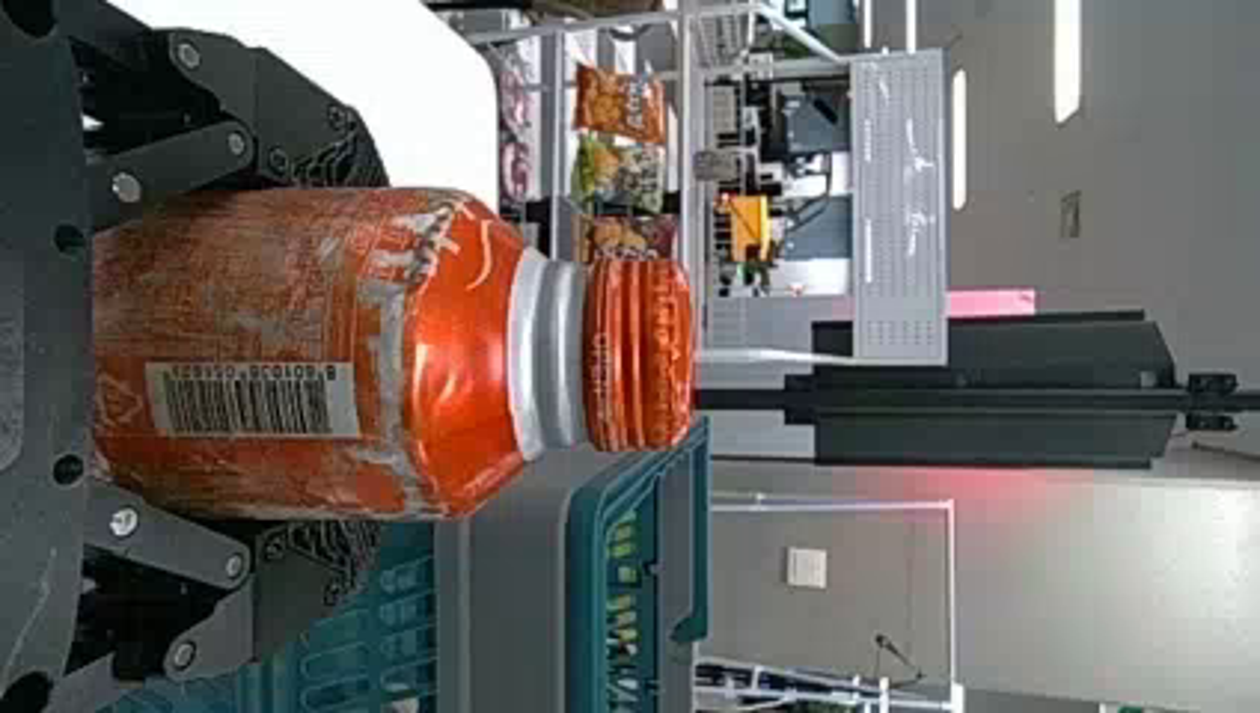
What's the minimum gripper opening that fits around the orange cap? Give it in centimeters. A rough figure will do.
Approximately 2 centimetres.
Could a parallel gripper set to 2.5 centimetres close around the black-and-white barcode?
Yes.
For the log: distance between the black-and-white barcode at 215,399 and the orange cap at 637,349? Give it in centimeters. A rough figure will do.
Approximately 8 centimetres.
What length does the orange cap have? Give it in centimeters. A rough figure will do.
Approximately 4 centimetres.
